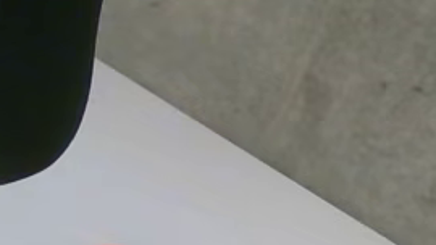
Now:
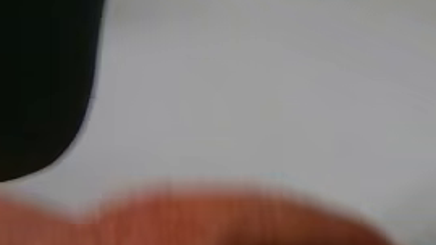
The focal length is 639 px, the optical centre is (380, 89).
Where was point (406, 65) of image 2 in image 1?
[145, 239]
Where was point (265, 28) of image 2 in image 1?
out of view
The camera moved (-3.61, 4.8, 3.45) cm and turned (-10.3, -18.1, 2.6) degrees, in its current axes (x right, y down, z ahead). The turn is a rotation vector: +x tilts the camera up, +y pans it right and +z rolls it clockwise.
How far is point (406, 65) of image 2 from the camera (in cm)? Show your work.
Match in image 1: (145, 239)
Lens distortion: small
Without the rotation = (145, 239) rotated by (10.3, 18.1, -2.6) degrees = (364, 121)
Shift in y = 121 − 65 = 56 px
Pixels from centre = 121 − 89 = 32 px
Depth = (focal length × move down − pixels from centre × move ahead) / shift = (639 × 4.8 − 32 × 3.45) / 56 = (3067.2 − 110.4) / 56 = 2956.8 / 56 = 52.8 cm
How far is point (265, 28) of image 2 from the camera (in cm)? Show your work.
Match in image 1: out of view, so can't triangulate
Depth ≈ 50.1 cm
